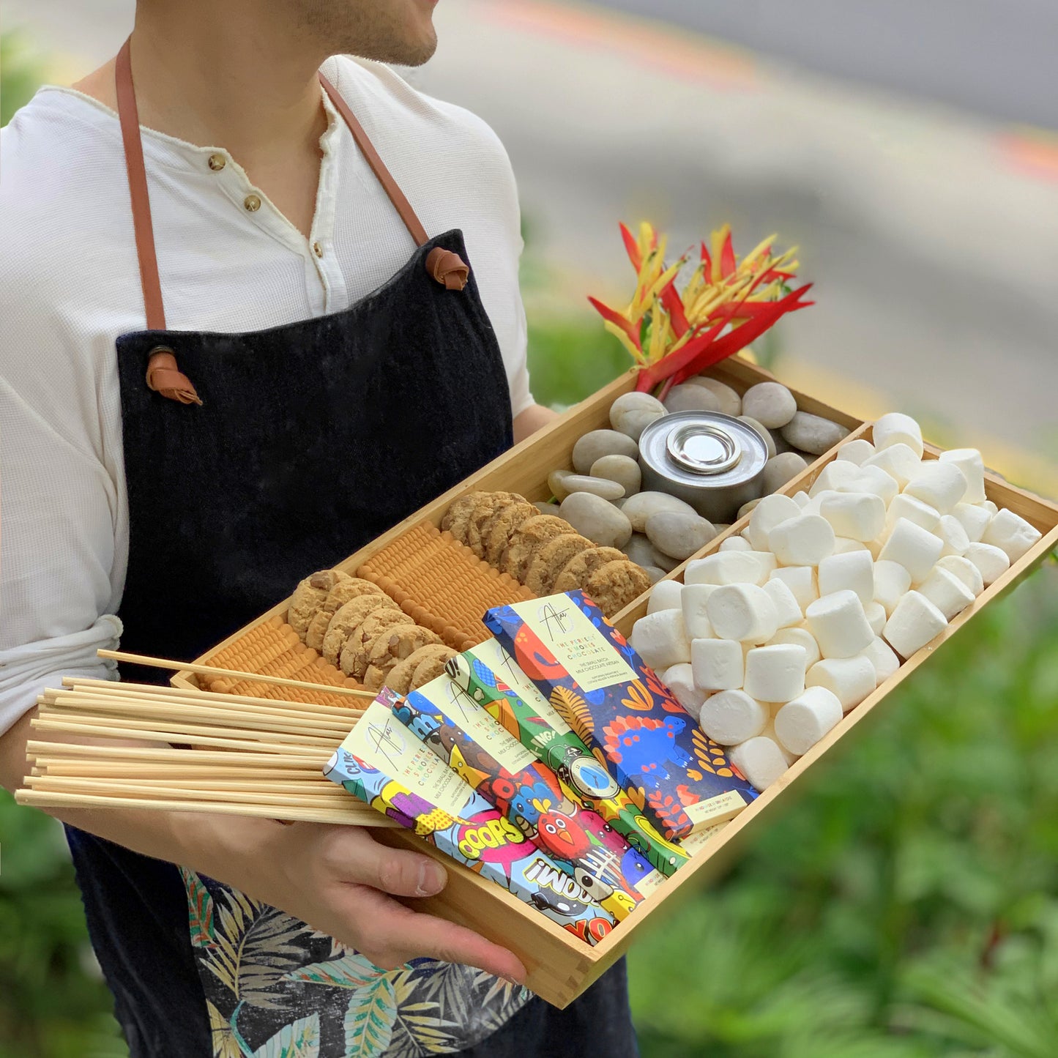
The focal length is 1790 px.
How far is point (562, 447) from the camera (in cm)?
144.7
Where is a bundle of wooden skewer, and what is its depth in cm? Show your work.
Location: (190, 751)
Opposite edges: (32, 742), (390, 824)
Apparent size = √((390 - 32)² + (824 - 742)²) = 367 px
Real size ≈ 21.9 cm
Depth = focal length × real size / apparent size = 1790 × 21.9 / 367 = 106.8 cm
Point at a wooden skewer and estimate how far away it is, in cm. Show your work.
Location: (232, 673)
Opposite edges: (97, 652), (375, 696)
Apparent size = √((375 - 97)² + (696 - 652)²) = 281 px
Real size ≈ 18.0 cm
Depth = focal length × real size / apparent size = 1790 × 18.0 / 281 = 114.7 cm
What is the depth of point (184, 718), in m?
1.089
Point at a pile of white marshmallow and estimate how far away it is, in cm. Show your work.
Location: (827, 594)
Opposite edges: (684, 705), (983, 470)
Apparent size = √((983 - 684)² + (705 - 470)²) = 380 px
Real size ≈ 25.9 cm
Depth = focal length × real size / apparent size = 1790 × 25.9 / 380 = 122.0 cm
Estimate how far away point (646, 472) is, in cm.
140.2
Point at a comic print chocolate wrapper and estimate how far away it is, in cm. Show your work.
Location: (455, 817)
Opposite edges: (349, 734), (603, 936)
Apparent size = √((603 - 349)² + (936 - 734)²) = 325 px
Real size ≈ 18.8 cm
Depth = focal length × real size / apparent size = 1790 × 18.8 / 325 = 103.5 cm
